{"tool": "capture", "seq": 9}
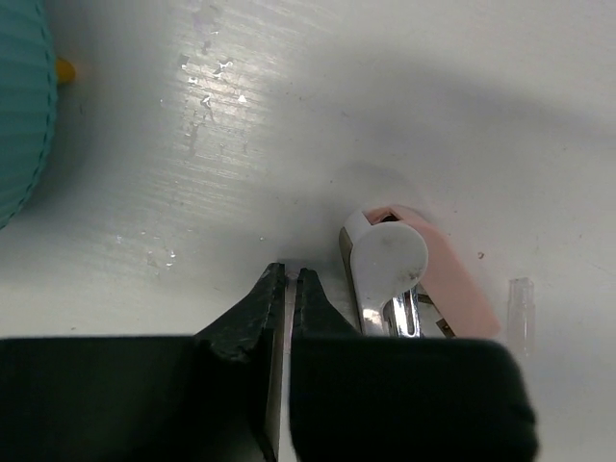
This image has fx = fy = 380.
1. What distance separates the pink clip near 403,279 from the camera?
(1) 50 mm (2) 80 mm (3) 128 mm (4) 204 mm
3
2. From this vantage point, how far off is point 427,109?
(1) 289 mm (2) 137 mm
2
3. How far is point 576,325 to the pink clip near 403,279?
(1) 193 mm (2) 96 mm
2
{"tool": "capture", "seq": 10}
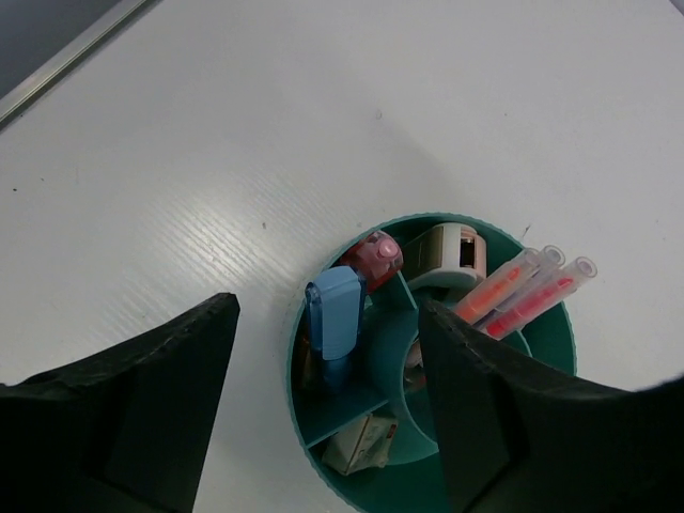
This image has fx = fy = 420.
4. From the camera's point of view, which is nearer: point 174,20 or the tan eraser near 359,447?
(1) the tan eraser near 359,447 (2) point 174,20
1
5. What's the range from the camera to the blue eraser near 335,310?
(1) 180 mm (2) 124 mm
1
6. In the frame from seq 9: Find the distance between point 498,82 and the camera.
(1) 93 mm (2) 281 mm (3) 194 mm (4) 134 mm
4
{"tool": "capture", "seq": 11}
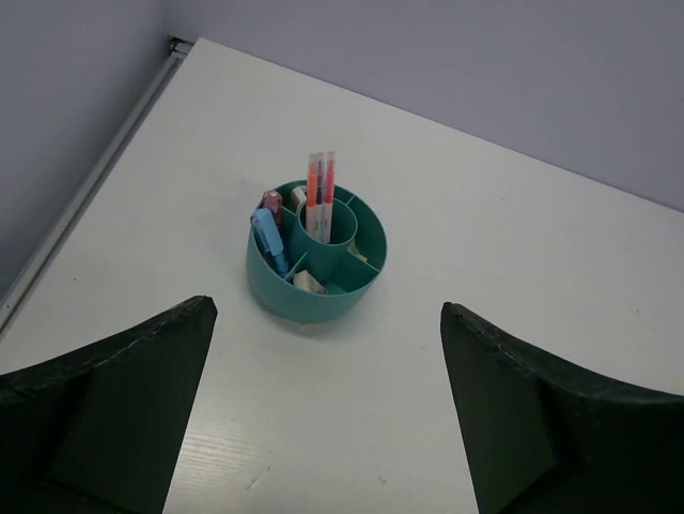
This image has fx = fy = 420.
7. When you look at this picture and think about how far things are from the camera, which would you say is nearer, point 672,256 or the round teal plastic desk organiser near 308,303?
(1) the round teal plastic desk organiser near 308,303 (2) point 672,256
1
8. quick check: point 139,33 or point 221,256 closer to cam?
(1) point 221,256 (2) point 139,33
1
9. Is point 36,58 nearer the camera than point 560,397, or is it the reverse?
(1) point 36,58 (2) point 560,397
2
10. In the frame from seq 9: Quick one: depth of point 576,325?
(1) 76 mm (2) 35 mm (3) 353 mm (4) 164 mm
4
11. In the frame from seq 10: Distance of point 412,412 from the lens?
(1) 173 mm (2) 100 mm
1
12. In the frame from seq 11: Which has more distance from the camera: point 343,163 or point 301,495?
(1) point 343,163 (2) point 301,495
1
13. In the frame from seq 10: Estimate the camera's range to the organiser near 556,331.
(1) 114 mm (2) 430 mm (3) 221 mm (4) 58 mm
3
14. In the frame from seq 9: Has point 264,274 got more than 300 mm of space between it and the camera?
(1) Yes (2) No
2
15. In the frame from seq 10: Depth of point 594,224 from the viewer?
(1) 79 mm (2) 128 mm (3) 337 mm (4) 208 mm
3
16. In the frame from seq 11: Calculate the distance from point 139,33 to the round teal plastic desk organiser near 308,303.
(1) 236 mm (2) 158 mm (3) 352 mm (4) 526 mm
4
